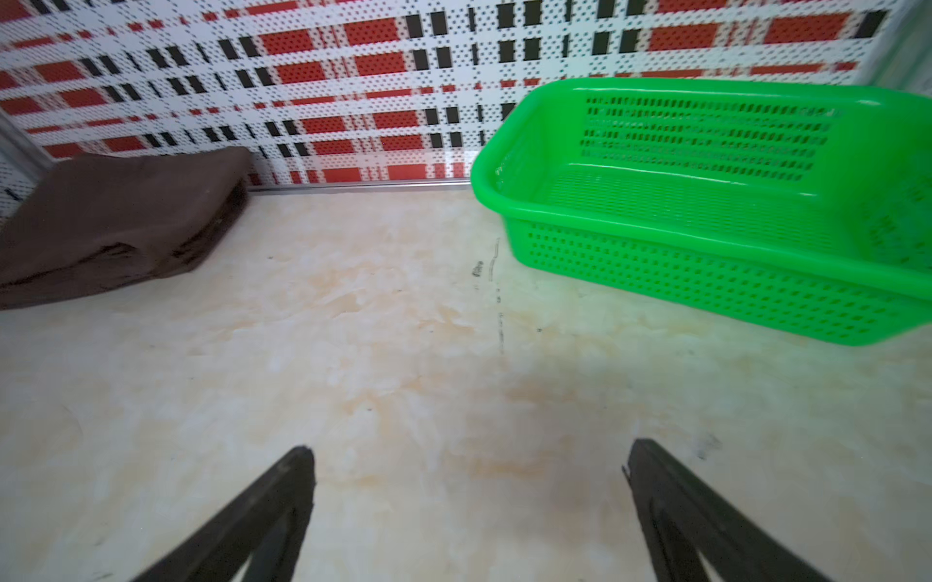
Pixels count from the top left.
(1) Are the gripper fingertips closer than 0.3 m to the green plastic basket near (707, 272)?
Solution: yes
